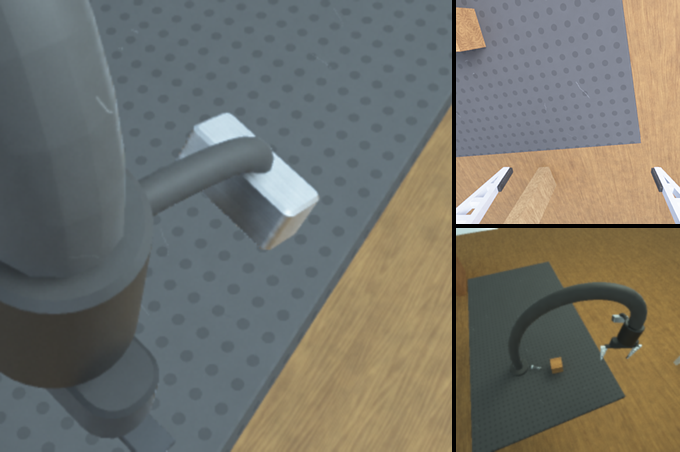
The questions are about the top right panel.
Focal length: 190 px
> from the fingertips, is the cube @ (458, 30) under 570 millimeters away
yes
